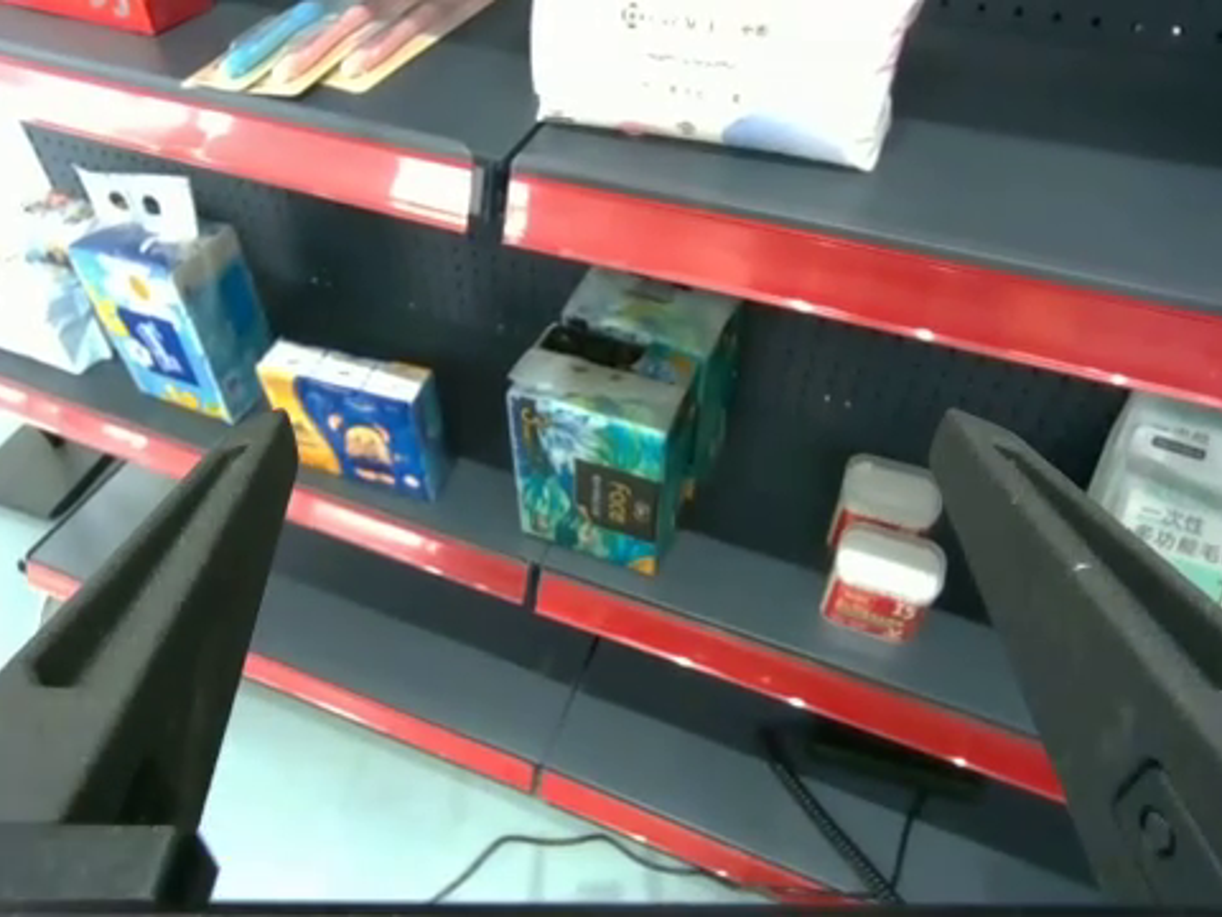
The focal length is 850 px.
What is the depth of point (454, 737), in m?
0.98
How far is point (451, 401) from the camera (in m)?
0.85
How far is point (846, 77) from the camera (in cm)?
41.5
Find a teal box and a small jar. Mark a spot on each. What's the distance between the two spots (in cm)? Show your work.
Teal box: pixel (169, 289), depth: about 73.1 cm
Small jar: pixel (889, 574), depth: about 65.7 cm
Difference across the image: about 64.3 cm
Depth difference = 73.1 - 65.7 = 7.4 cm
Total distance = sqrt(difference across the image^2 + depth difference^2) = sqrt(64.3^2 + 7.4^2) = 64.7 cm
